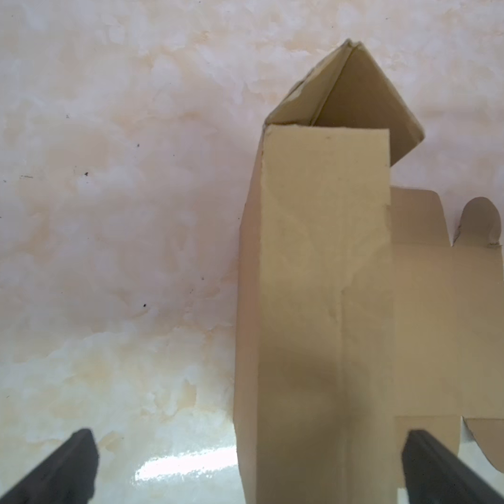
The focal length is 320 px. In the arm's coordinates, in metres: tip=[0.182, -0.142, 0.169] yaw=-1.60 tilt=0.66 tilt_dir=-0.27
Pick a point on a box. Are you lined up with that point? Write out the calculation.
Box: at (322, 415)
Going straight down, the gripper lands at: (214, 370)
Error right in the image ≈ 0.028 m
Error up in the image ≈ 0.004 m
Image right, in the arm's axes = (cos(yaw), sin(yaw)) = (cos(-1.60), sin(-1.60)) = (-0.029, -1.000)
Image up, in the arm's axes = (-sin(yaw), cos(yaw)) = (1.000, -0.029)
Move = error right × image right + error up × image up = 0.028 × (-0.029, -1.000) + 0.004 × (1.000, -0.029) = (0.003, -0.028) m
New position = tip + move = (0.182, -0.142) + (0.003, -0.028) = (0.185, -0.170) m
Length of the move = √(0.003² + (-0.028)²) = 0.028 m
Lined up (within 0.02 m)? 0.028 ≥ 0.02, so no
